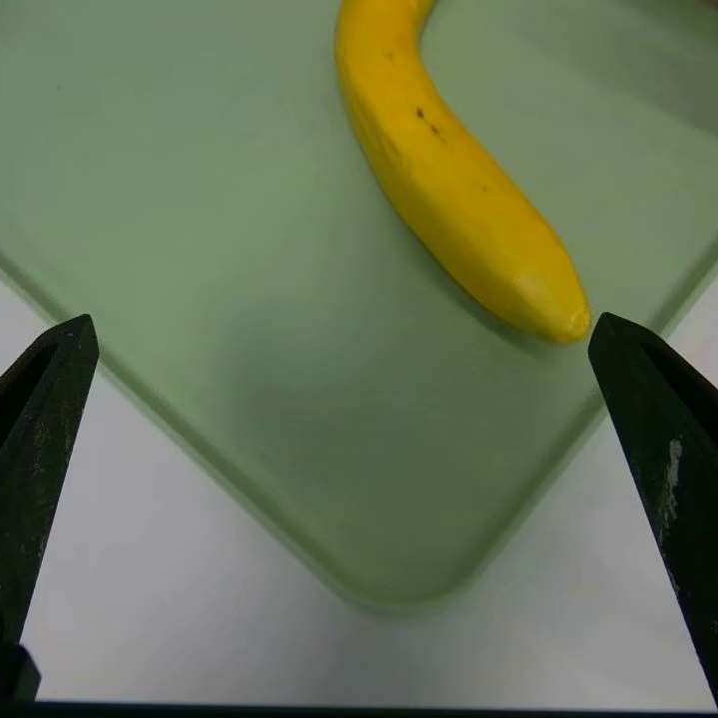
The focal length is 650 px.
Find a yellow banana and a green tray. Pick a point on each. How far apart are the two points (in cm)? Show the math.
Yellow banana: pixel (450, 170), depth ≈ 23.0 cm
Green tray: pixel (142, 199), depth ≈ 29.4 cm
Gap in the image plane ≈ 12.4 cm
Depth gap = 29.4 - 23.0 = 6.4 cm
Total distance = √(gap in the image plane² + depth gap²) = √(12.4² + 6.4²) = 14.0 cm
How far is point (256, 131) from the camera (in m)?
0.294
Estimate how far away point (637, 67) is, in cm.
26.8
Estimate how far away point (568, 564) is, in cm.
22.0
